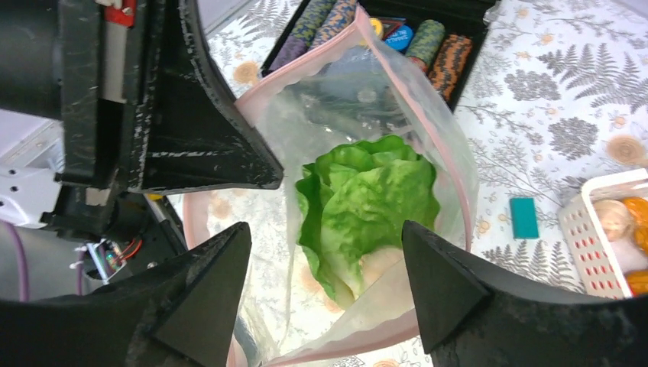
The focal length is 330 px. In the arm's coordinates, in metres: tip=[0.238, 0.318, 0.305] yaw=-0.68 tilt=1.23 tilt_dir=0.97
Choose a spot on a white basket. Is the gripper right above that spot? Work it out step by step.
White basket: pixel (615, 186)
Where the gripper would land: (357, 261)
Gap right in the picture ≈ 0.255 m
Gap up in the picture ≈ 0.081 m
Picture right, in the arm's axes = (cos(yaw), sin(yaw)) = (cos(-0.68), sin(-0.68)) = (0.778, -0.629)
Picture up, in the arm's axes = (-sin(yaw), cos(yaw)) = (0.629, 0.778)
Move = gap right * picture right + gap up * picture up = 0.255 * (0.778, -0.629) + 0.081 * (0.629, 0.778) = (0.249, -0.097) m
Goal = tip + move = (0.238, 0.318) + (0.249, -0.097) = (0.487, 0.221) m
Length of the move = sqrt(0.249^2 + (-0.097)^2) = 0.267 m
Lined up (within 0.02 m)? 0.267 >= 0.02, so no
